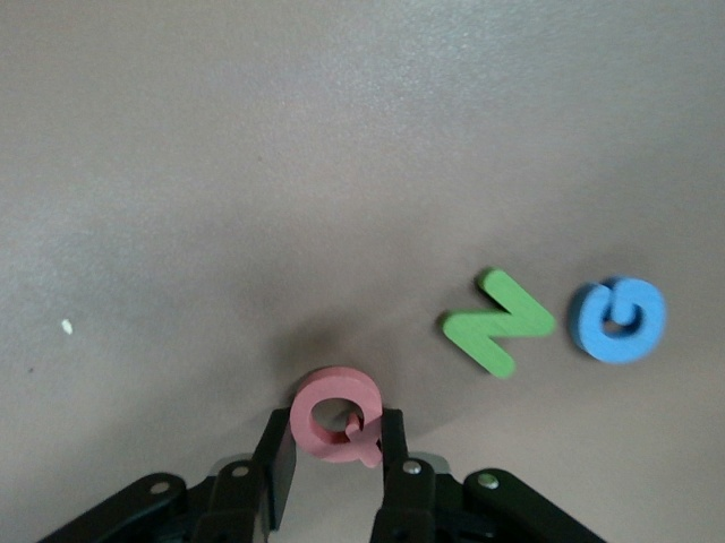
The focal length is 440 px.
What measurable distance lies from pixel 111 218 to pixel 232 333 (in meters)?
0.054

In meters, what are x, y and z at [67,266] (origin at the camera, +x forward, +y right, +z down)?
(0.145, -0.099, -0.002)

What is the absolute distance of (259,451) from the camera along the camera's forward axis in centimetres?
12.8

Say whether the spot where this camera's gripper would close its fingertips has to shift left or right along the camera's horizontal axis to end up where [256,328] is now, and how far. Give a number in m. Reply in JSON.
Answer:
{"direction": "left", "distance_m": 0.027}

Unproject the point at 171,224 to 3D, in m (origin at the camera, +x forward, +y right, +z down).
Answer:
(0.144, -0.064, -0.016)

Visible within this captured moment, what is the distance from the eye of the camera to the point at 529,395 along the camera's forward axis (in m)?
0.166

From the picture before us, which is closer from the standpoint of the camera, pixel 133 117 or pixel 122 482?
pixel 133 117

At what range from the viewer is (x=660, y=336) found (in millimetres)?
164

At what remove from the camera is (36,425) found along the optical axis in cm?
15.7

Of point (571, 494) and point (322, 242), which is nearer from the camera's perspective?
point (322, 242)

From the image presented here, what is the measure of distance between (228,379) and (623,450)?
0.516 ft

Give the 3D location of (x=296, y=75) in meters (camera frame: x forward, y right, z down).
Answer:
(0.136, -0.021, -0.062)

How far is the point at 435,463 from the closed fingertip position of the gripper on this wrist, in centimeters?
4.1

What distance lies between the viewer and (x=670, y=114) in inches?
5.72

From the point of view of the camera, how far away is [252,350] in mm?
155

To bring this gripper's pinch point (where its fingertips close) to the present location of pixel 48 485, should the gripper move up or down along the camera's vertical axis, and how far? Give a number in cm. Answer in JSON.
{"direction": "down", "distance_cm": 2.0}

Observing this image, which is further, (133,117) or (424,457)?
(424,457)

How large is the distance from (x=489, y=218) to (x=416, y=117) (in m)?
0.042

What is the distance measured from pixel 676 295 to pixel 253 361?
0.157m

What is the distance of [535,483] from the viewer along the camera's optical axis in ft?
0.574

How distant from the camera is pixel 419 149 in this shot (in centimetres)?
14.3

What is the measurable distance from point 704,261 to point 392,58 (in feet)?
0.436

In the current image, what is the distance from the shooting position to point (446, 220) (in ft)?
0.488

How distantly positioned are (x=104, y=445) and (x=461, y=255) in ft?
0.483

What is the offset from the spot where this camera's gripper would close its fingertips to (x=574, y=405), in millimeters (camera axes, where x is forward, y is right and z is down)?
(4, 92, -9)
